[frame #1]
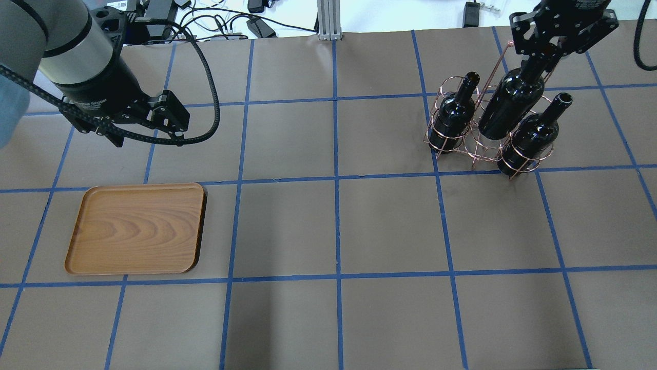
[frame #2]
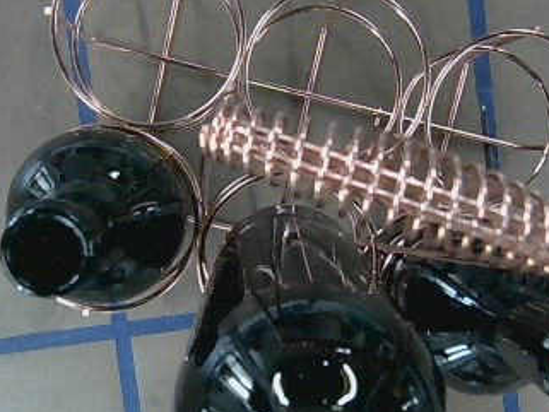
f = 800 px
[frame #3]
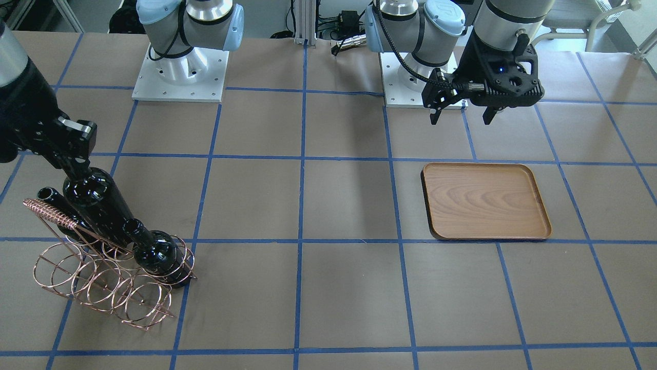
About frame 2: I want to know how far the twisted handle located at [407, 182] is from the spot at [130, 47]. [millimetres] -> 336
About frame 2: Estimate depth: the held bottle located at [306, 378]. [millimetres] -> 182
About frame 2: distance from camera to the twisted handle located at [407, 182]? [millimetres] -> 164
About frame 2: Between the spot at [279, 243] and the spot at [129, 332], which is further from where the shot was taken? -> spot at [129, 332]
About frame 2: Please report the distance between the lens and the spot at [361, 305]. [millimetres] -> 205
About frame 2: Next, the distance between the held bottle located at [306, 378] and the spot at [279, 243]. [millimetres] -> 88
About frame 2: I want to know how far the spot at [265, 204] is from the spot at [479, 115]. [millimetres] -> 140
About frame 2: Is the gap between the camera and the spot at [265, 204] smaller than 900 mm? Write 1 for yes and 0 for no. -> 1
